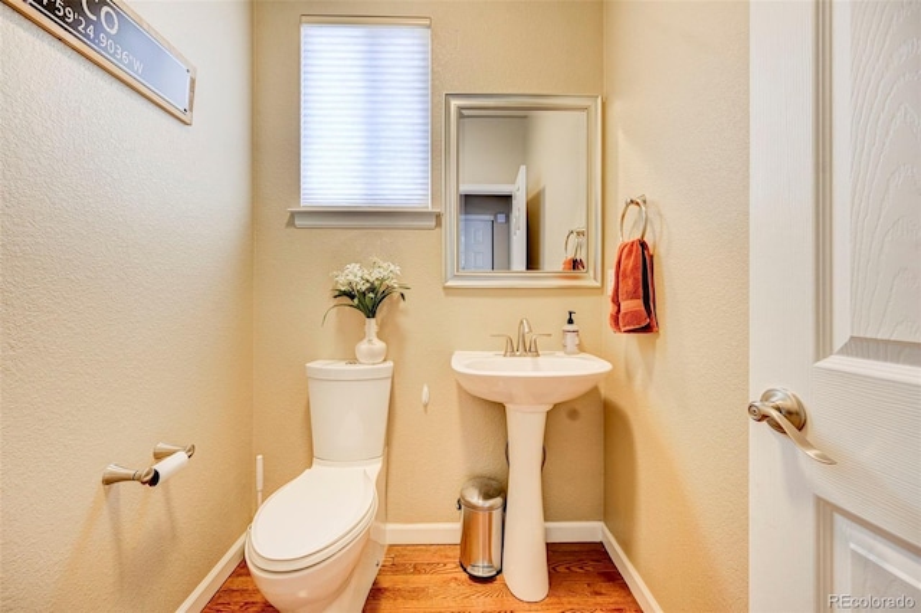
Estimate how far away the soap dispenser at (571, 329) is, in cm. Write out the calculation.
Opposite edges: (570, 310), (571, 354)
Actual span ≈ 18.8 cm
Span in the image = √((571 − 570)² + (354 − 310)²) = 44 px
Focal length ≈ 390 px
Depth = focal length × actual span ÷ span in the image = 390 × 18.8 ÷ 44 = 166.6 cm
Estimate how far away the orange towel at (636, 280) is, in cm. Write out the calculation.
Opposite edges: (632, 238), (637, 333)
Actual span ≈ 30.7 cm
Span in the image = √((637 − 632)² + (333 − 238)²) = 95 px
Depth = focal length × actual span ÷ span in the image = 390 × 30.7 ÷ 95 = 126.0 cm
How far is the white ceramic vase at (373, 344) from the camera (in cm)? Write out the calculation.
Opposite edges: (370, 318), (370, 364)
Actual span ≈ 19.5 cm
Span in the image = 364 − 318 = 46 px
Depth = focal length × actual span ÷ span in the image = 390 × 19.5 ÷ 46 = 165.3 cm
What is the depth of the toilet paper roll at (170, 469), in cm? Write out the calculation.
Opposite edges: (149, 484), (188, 453)
Actual span ≈ 12.7 cm
Span in the image = √((188 − 149)² + (484 − 453)²) = 50 px
Depth = focal length × actual span ÷ span in the image = 390 × 12.7 ÷ 50 = 99.1 cm
